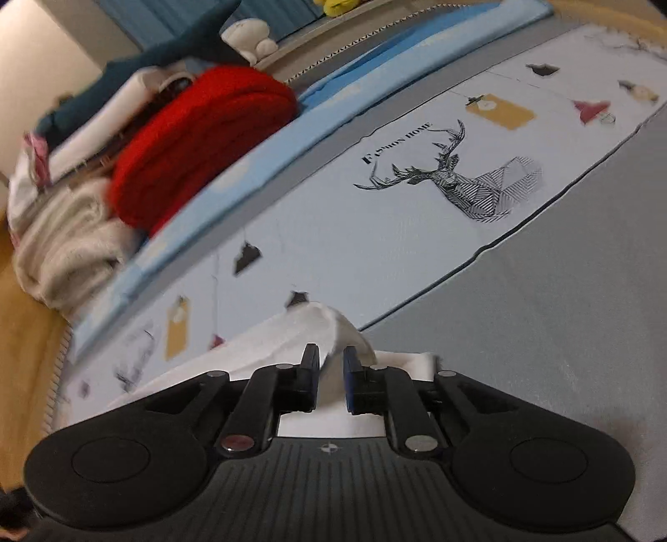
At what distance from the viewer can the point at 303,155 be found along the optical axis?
58.0cm

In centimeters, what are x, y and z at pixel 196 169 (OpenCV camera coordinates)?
(-34.6, -28.7, 72.4)

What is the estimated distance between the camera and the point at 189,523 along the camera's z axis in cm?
3.4

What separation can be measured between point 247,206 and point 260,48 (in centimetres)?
86.0

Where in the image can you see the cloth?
(292, 333)

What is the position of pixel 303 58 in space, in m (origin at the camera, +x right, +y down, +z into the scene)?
(-0.101, -0.865, 0.995)

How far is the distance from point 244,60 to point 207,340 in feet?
2.65

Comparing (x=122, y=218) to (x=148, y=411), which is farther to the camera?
(x=122, y=218)

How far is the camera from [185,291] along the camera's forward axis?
531mm

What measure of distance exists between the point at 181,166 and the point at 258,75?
1.011 ft

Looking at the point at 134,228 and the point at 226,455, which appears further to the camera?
the point at 134,228

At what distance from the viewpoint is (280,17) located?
1.29 metres

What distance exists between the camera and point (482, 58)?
0.46m

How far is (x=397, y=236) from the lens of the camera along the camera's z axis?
1.082 feet

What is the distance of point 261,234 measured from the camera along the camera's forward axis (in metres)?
0.49

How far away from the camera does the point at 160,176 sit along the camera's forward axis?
68.8 centimetres

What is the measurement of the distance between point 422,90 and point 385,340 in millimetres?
483

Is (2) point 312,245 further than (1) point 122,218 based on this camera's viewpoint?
No
